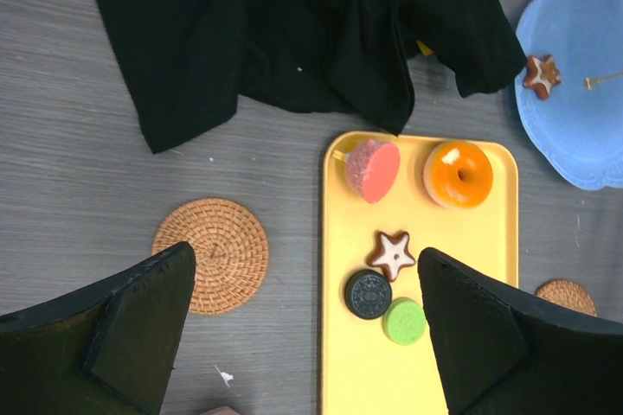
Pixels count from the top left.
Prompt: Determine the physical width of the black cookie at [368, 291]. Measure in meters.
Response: 0.046m

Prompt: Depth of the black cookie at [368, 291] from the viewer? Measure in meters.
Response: 0.344m

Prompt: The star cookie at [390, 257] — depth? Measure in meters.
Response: 0.354m

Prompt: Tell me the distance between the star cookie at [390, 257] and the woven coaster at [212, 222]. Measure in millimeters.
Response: 167mm

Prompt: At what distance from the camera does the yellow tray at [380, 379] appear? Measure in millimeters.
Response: 360mm

